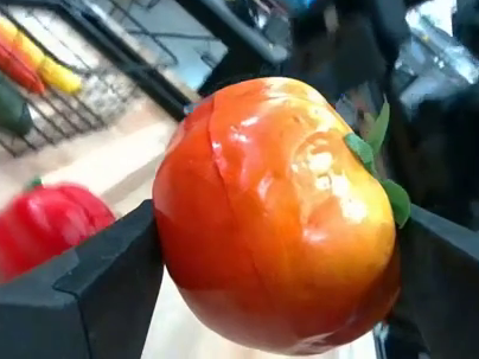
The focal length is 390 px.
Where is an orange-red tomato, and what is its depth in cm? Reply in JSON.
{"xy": [273, 206], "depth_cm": 8.0}
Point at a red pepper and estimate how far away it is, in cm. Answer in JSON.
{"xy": [57, 215], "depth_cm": 25.2}
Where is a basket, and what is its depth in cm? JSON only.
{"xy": [65, 11], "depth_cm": 65.5}
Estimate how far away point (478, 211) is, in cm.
17.5
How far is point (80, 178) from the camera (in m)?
0.395
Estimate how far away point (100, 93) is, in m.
0.548
